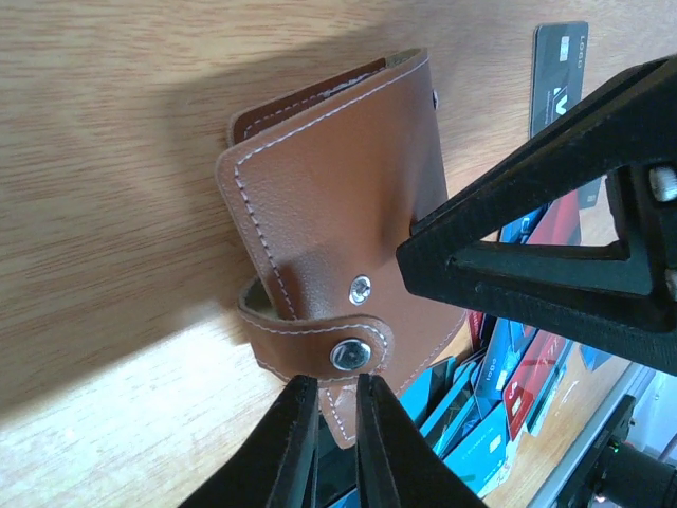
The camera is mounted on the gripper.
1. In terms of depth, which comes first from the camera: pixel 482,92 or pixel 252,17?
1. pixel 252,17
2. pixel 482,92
1. pixel 252,17
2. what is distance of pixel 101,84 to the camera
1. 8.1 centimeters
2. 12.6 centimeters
1. 8.1 centimeters
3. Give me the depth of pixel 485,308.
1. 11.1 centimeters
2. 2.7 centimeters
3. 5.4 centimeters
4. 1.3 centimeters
1. 11.1 centimeters
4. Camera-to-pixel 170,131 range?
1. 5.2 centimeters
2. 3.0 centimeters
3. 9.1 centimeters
3. 9.1 centimeters
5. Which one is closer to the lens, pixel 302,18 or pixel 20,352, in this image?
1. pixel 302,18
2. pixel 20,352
2. pixel 20,352
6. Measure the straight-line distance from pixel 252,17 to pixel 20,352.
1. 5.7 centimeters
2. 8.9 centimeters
2. 8.9 centimeters
